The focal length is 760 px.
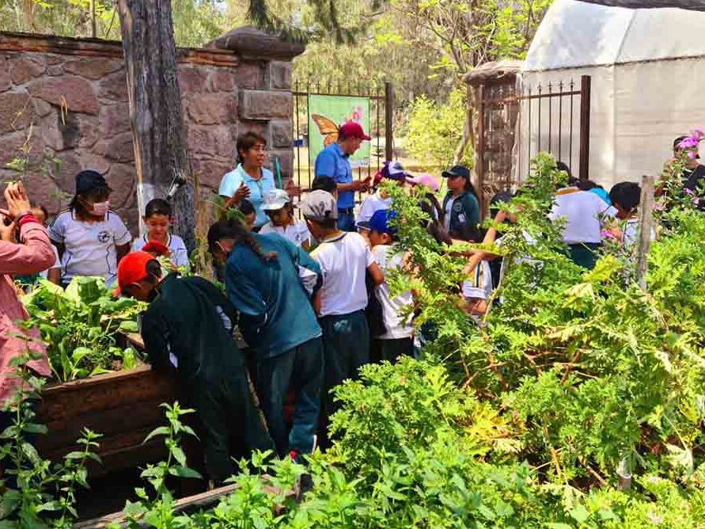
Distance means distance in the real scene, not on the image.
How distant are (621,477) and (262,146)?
4.08 metres

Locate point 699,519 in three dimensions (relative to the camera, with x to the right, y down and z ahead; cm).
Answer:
(94, 69, 210)

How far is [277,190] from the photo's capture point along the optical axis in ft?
16.0

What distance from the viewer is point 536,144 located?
39.9 ft

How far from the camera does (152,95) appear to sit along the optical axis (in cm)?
571

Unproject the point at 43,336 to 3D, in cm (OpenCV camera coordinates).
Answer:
(-150, 35, 367)

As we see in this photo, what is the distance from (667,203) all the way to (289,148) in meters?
3.82

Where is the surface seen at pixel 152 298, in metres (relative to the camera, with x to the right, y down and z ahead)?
(-1.11, 0.19, 4.20)

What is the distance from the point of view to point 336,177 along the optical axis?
6.76m

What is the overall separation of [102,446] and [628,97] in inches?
347

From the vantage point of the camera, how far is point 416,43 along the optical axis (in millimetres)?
22082

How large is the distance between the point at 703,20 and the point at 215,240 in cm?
775

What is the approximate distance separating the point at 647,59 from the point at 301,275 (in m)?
7.44

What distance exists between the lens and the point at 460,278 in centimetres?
291

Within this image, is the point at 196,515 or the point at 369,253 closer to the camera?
the point at 196,515

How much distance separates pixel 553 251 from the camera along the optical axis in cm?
309

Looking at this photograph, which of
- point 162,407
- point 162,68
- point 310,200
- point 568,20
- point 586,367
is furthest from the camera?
point 568,20

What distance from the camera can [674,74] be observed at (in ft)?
31.7

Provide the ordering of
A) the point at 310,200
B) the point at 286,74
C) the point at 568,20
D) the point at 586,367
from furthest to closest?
1. the point at 568,20
2. the point at 286,74
3. the point at 310,200
4. the point at 586,367

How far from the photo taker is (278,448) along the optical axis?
4357 millimetres

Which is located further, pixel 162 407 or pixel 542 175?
pixel 162 407

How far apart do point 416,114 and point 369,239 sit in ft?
54.1

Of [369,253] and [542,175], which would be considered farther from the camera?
[369,253]
